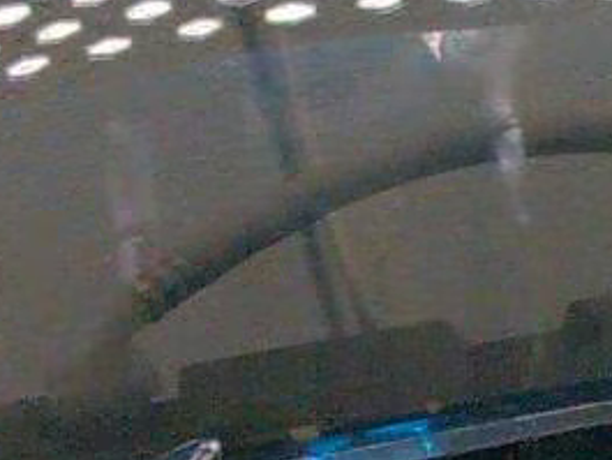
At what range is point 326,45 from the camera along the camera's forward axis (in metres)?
0.251

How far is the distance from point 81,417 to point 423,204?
11.0 centimetres

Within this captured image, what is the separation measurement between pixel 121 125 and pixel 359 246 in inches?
2.76

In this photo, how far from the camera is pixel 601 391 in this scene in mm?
275

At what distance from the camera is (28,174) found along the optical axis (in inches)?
9.58

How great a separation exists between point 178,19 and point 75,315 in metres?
0.081

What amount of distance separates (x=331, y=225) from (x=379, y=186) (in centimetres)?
1.7

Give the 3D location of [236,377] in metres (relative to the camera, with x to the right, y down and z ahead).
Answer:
(-0.019, 0.042, 0.262)

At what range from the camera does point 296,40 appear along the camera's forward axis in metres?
0.250

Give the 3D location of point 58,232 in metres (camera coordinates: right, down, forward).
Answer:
(-0.064, 0.001, 0.246)

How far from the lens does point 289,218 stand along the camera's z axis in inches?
10.08

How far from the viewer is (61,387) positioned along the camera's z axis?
0.252m

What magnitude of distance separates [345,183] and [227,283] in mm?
41

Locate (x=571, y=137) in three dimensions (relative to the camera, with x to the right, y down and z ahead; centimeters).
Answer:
(7.3, -2.5, 26.1)

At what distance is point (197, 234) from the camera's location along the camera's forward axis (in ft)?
0.830

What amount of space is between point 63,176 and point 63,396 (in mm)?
59

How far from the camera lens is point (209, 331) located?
258 mm

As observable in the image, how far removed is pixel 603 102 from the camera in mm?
260
